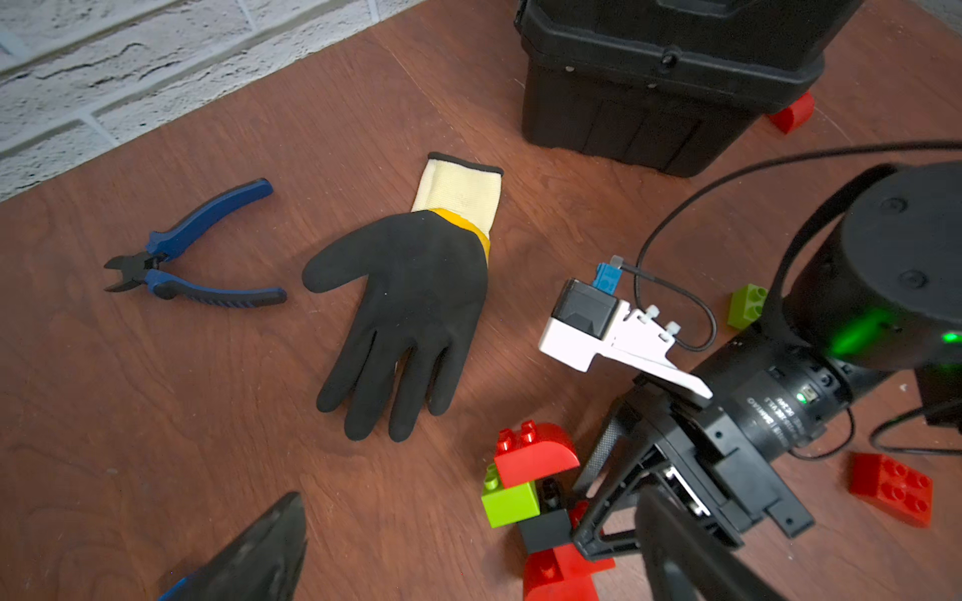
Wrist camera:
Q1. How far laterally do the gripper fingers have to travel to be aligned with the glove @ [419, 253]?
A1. Should be 0.047 metres left.

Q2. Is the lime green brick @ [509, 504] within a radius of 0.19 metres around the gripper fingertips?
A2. Yes.

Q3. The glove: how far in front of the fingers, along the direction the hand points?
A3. That'd be 0.219 metres.

